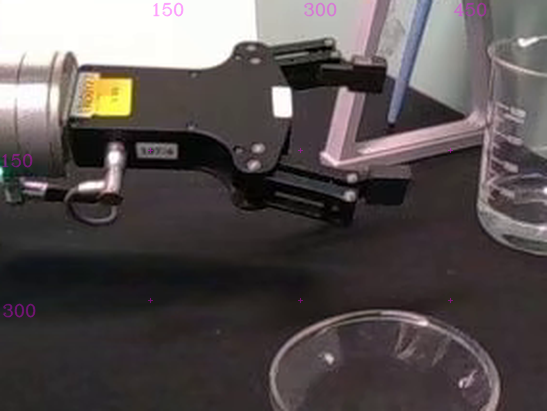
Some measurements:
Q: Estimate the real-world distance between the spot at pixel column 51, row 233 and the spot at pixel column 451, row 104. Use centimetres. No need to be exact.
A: 38 cm.
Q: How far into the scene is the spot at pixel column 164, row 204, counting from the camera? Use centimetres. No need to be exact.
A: 54 cm.
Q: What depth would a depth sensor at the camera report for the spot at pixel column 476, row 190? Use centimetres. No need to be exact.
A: 54 cm.
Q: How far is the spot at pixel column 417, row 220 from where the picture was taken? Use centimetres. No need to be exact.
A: 51 cm.
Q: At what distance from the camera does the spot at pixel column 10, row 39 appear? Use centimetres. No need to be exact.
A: 100 cm.
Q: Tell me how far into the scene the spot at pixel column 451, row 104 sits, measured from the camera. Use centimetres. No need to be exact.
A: 70 cm.
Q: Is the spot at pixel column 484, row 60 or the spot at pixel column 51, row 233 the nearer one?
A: The spot at pixel column 51, row 233.
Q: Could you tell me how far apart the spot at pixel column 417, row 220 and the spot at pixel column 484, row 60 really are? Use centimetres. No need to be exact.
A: 18 cm.
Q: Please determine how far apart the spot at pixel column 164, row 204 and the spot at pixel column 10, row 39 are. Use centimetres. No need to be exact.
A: 57 cm.
